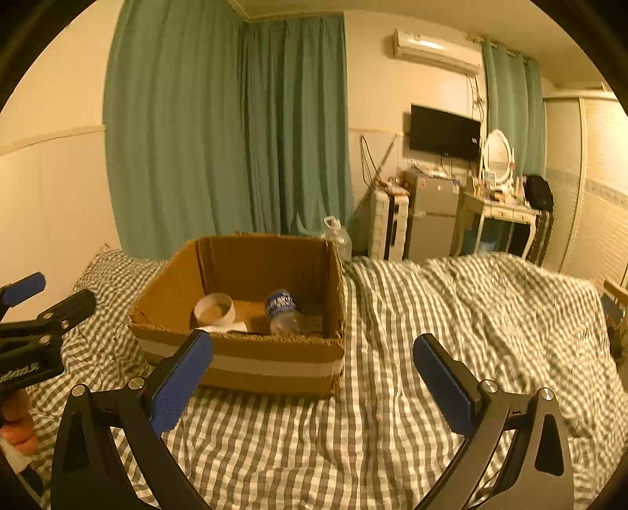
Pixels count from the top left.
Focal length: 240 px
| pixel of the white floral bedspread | No white floral bedspread visible |
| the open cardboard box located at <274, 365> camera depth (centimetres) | 24.9 |
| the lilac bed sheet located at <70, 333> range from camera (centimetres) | No lilac bed sheet in view |
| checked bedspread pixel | <451, 314> |
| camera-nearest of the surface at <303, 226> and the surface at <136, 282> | surface at <136, 282> |
